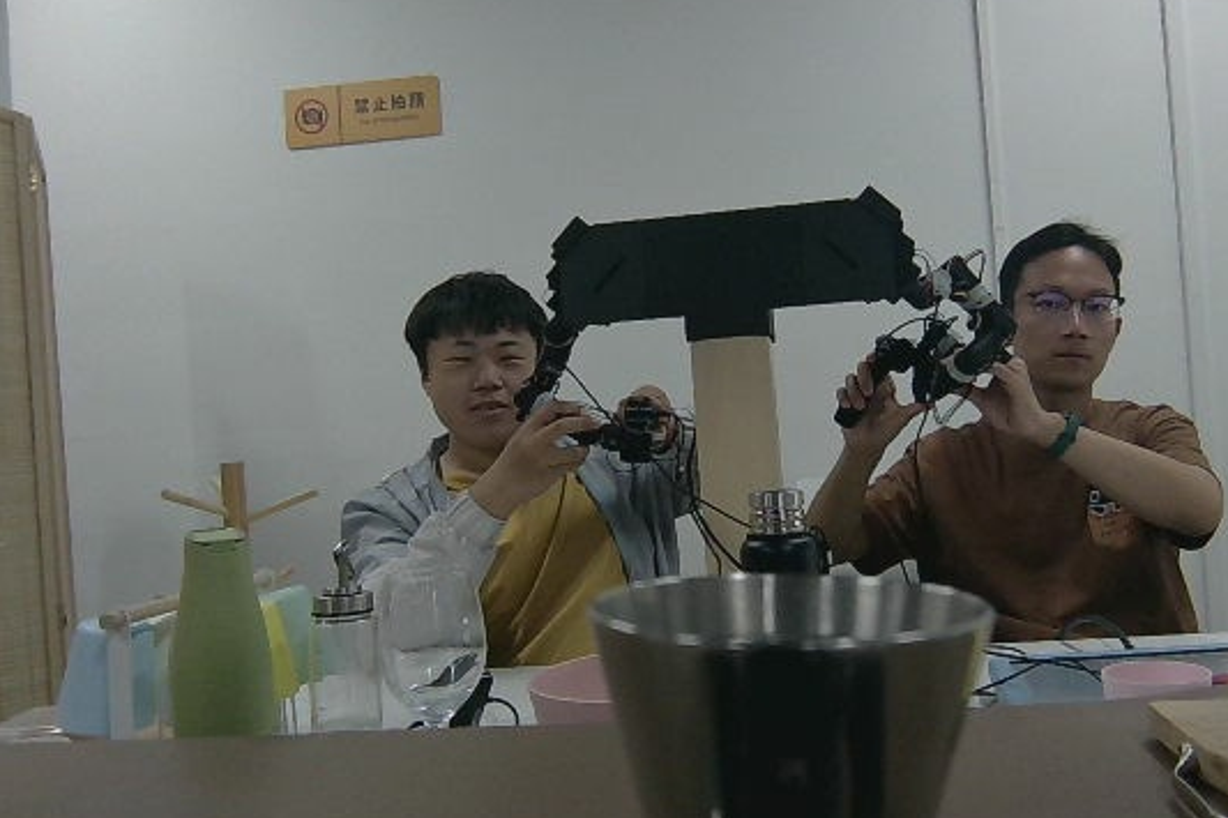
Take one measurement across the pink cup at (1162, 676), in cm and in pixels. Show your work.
True size ~ 7.7 cm
Endpoints: (1102, 681), (1210, 673)
Size in the image = sqrt((1210 - 1102)**2 + (681 - 673)**2) = 108 px
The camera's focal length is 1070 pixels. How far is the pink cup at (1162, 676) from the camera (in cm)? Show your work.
Distance from the camera = focal length * true size / size in the image = 1070 * 7.7 / 108 = 76.3 cm
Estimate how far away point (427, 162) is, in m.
2.697
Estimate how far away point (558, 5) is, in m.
2.662
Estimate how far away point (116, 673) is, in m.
0.845
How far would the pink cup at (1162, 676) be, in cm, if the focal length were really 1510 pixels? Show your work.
Distance from the camera = focal length * true size / size in the image = 1510 * 7.7 / 108 = 107.7 cm
